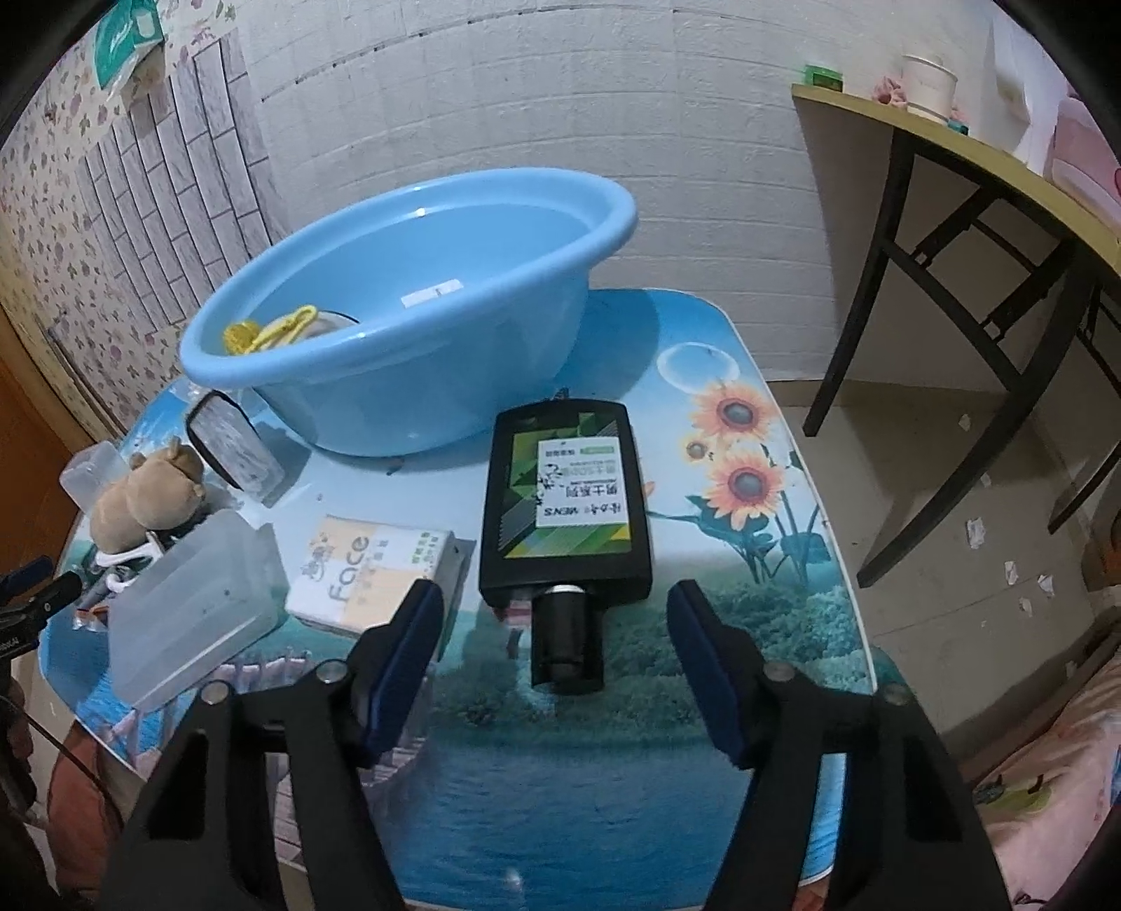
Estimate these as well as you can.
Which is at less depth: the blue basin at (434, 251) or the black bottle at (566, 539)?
the black bottle
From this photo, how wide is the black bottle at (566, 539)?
59 millimetres
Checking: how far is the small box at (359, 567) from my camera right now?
147 millimetres
